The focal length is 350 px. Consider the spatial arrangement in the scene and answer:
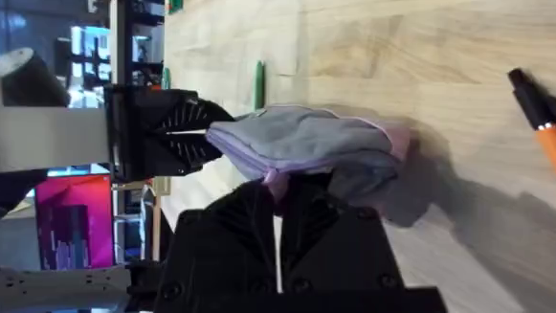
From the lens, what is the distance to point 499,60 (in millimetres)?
191

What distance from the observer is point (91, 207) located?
6.436 feet

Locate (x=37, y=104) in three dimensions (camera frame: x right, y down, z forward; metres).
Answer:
(-0.226, -0.049, 0.327)

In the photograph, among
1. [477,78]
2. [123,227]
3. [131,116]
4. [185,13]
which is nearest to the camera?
[477,78]

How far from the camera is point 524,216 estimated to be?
7.11 inches

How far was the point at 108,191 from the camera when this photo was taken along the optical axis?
1.970 metres

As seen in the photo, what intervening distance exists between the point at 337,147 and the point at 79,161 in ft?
0.845

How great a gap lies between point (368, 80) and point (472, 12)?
0.296ft

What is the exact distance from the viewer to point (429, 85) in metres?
0.231

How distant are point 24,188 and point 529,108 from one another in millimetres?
468

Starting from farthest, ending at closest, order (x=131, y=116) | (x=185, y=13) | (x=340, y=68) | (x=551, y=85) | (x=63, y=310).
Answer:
(x=185, y=13), (x=63, y=310), (x=131, y=116), (x=340, y=68), (x=551, y=85)

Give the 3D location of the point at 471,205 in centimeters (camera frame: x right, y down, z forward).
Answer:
(11.3, 2.9, 20.6)

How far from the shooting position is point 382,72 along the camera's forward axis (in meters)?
0.268

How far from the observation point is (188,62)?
2.665 feet

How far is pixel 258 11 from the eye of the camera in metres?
0.464

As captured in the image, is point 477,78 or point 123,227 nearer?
point 477,78

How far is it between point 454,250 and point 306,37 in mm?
245

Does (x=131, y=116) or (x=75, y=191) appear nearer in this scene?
(x=131, y=116)

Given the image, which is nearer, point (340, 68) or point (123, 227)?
point (340, 68)

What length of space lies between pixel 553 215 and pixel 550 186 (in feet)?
0.047

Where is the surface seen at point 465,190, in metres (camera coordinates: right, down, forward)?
(0.112, 0.020, 0.209)

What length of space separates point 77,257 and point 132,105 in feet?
6.758

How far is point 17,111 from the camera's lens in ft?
0.975
